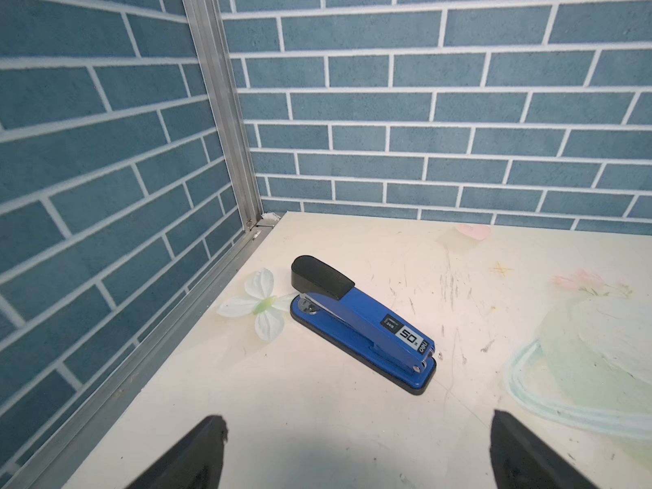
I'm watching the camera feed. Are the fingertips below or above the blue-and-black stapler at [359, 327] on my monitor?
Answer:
Below.
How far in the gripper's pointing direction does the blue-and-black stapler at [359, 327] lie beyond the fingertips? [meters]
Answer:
0.120 m.
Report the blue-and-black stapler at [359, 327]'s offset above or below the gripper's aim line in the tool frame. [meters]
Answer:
Down: 0.062 m.
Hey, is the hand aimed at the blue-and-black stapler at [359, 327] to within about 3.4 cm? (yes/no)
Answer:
No.
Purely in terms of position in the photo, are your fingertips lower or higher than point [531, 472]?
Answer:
Higher.
